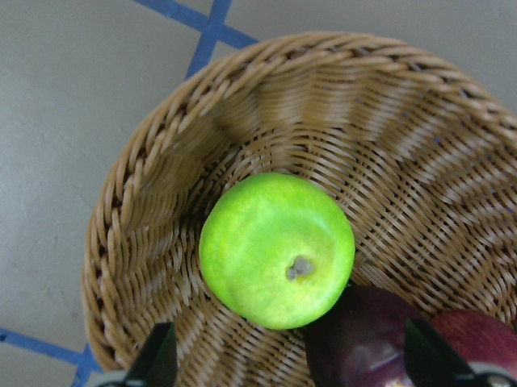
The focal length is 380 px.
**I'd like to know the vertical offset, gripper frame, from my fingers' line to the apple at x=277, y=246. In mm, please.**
The apple at x=277, y=246 is 30 millimeters up.

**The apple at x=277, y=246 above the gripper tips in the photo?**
Yes.

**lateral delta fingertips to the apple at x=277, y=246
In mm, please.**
Should be 4 millimeters left.

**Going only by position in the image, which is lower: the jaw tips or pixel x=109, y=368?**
Pixel x=109, y=368 is lower in the image.

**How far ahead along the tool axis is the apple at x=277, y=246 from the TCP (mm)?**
About 23 millimeters along the axis.

